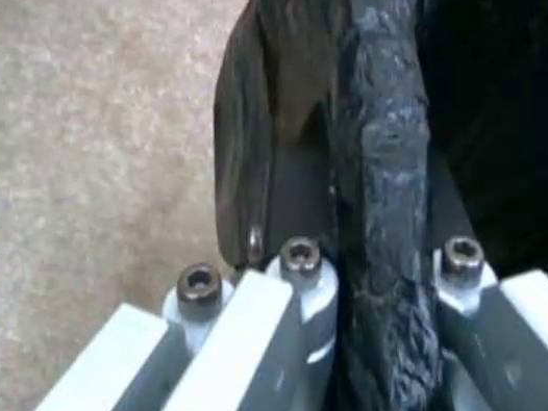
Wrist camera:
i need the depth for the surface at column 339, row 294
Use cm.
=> ~9.8 cm
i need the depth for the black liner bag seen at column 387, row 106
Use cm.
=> ~9.9 cm
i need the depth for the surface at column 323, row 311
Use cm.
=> ~9.2 cm
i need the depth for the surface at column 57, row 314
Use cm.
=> ~38.1 cm
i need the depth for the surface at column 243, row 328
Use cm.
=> ~8.1 cm
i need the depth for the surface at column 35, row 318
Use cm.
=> ~37.4 cm
